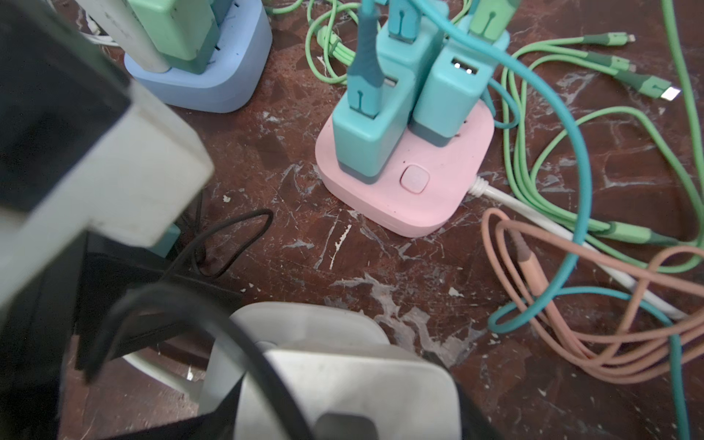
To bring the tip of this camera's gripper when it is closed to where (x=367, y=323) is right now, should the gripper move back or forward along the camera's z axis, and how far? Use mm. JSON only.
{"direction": "forward", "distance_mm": 29}

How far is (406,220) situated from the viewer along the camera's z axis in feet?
0.475

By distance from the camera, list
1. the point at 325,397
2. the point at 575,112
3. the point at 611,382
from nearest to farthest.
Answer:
the point at 325,397 < the point at 611,382 < the point at 575,112

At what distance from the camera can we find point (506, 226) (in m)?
0.140

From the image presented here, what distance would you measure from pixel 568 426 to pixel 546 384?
20 millimetres

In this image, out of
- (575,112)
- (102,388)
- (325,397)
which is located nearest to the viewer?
(325,397)

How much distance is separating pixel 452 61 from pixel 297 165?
11.8 cm

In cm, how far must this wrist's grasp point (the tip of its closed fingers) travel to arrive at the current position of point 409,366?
3.9

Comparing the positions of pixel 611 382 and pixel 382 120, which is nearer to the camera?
pixel 382 120

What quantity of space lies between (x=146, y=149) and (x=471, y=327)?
17.6 centimetres

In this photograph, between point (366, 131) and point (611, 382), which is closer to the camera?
point (366, 131)

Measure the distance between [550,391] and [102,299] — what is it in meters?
0.238

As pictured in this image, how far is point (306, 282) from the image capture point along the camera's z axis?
0.168 metres

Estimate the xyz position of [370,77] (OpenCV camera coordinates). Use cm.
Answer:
(1.0, -4.8, 9.0)

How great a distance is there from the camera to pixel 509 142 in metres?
0.183

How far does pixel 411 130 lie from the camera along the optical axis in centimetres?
15.4

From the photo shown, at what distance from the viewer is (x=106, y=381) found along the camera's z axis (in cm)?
15.9

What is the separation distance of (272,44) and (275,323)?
22.5cm

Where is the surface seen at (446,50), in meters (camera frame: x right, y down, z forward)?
(0.048, -0.075, 0.116)

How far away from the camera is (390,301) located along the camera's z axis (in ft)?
0.529

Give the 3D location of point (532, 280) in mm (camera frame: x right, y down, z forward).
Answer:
(112, 33, 146)

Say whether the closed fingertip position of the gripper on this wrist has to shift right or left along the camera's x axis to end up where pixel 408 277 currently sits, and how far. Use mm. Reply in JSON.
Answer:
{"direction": "right", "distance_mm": 44}

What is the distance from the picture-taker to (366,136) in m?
0.108

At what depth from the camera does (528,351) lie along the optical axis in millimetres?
149

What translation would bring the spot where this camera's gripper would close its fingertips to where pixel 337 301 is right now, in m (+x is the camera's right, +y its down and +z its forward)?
(-0.003, -0.001, 0.069)

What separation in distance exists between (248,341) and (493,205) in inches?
6.83

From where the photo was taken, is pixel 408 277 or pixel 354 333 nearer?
pixel 354 333
